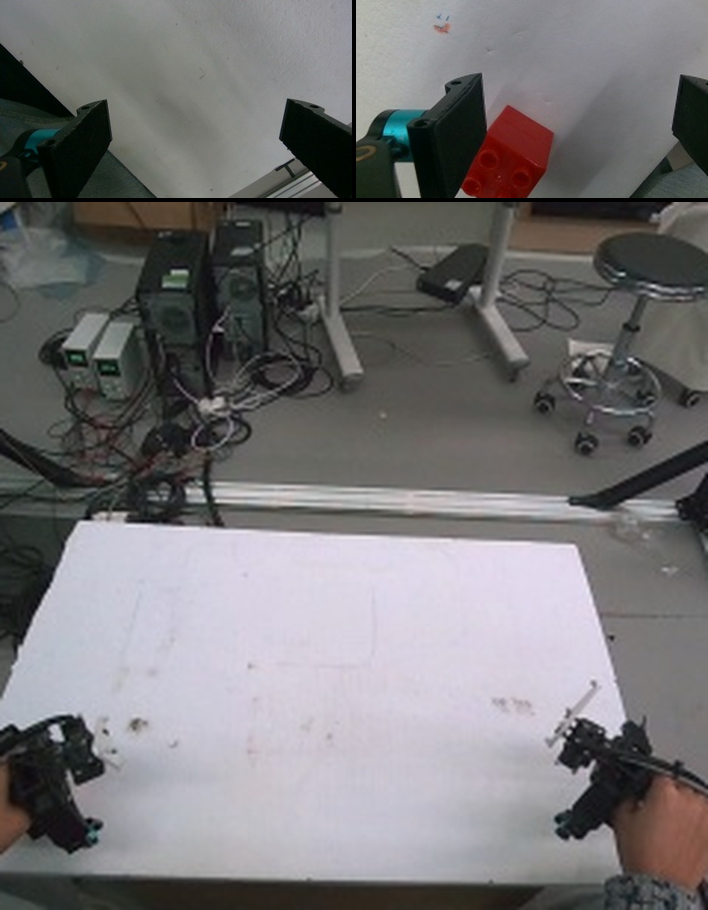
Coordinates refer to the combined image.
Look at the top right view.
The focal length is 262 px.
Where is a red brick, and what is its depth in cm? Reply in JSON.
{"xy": [509, 167], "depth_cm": 11.3}
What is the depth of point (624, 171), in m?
0.15
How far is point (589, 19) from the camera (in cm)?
13.2
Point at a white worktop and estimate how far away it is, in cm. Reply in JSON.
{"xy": [600, 23], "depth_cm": 13.2}
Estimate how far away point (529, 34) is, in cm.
13.7
